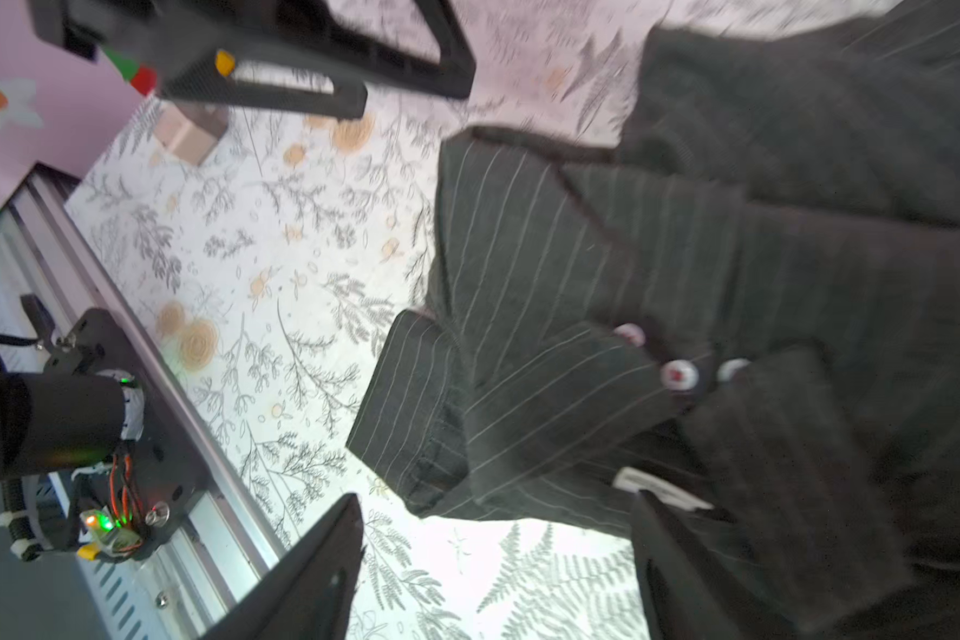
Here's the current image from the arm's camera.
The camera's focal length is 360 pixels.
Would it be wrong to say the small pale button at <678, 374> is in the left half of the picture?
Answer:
yes
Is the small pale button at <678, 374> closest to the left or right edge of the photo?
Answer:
right
